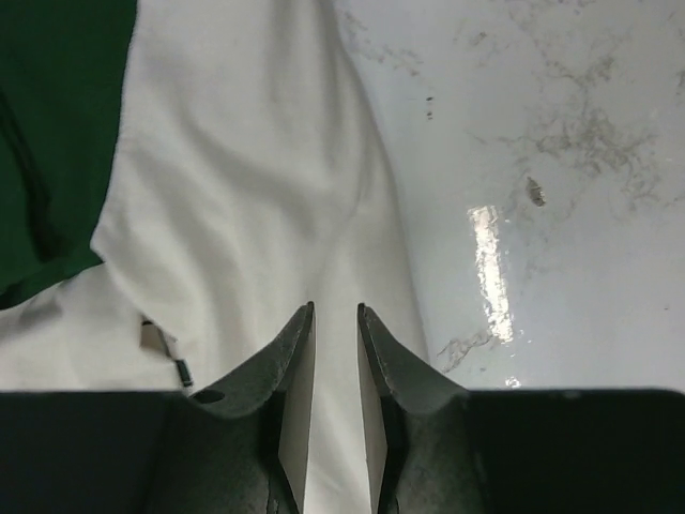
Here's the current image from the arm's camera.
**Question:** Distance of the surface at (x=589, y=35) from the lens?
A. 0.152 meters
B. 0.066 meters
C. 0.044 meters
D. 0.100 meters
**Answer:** A.

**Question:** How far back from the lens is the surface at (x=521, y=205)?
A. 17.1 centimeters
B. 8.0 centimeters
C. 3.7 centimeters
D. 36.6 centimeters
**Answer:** A.

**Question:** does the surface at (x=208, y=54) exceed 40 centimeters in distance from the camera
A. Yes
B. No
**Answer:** B.

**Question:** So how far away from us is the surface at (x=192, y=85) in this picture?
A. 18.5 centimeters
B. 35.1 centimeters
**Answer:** A.

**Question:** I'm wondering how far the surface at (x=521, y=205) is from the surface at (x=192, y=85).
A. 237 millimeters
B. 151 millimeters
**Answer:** B.

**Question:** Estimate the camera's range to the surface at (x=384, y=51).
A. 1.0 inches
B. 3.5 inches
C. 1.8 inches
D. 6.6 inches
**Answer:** D.

